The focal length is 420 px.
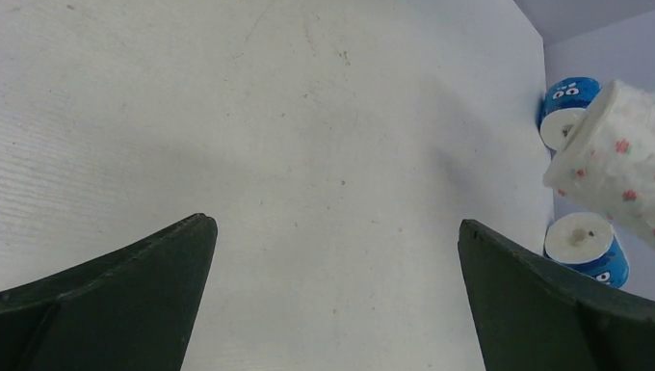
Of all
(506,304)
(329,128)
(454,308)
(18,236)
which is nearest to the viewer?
(506,304)

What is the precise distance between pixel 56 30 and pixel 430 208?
0.384 metres

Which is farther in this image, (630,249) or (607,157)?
(630,249)

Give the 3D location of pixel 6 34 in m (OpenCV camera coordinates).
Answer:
(-0.171, -0.081, 0.227)

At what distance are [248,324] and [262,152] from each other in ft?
0.422

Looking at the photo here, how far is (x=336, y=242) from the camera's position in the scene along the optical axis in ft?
1.227

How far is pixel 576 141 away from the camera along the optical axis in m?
0.334

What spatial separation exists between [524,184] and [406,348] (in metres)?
0.408

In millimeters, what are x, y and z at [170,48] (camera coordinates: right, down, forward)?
(-108, -94, 290)

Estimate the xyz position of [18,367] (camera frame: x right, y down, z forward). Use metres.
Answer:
(-0.047, 0.028, 0.065)

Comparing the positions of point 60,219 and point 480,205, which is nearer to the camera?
point 60,219

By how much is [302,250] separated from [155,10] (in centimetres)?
20.7

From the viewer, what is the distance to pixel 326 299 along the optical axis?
357mm

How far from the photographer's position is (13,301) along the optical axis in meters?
0.077

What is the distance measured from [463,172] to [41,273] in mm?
470

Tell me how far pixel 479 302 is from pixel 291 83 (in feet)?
0.918

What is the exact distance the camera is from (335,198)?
380 millimetres

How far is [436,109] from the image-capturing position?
525 mm

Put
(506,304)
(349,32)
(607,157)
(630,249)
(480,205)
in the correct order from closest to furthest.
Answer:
(506,304) < (607,157) < (349,32) < (480,205) < (630,249)

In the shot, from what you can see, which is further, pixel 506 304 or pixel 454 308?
pixel 454 308

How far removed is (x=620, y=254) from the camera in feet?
2.169

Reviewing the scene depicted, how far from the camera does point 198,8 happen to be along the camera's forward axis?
309 mm

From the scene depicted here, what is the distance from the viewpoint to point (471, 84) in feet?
1.974
